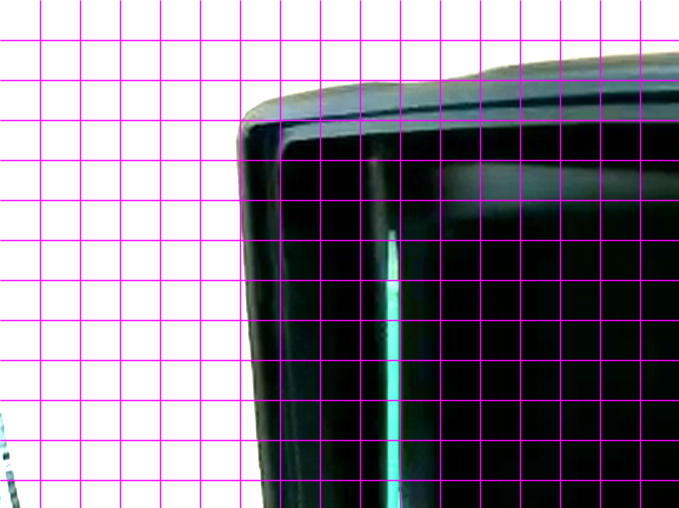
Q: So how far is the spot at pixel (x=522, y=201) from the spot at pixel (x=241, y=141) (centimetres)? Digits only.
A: 6.3
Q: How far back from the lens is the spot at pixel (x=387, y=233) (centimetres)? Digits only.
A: 20.4
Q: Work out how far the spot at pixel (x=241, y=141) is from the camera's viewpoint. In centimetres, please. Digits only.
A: 19.5
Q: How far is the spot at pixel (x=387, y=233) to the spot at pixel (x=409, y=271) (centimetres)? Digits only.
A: 1.1
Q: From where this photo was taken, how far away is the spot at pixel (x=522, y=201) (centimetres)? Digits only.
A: 17.2
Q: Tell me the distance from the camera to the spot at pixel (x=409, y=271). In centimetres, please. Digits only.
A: 20.0
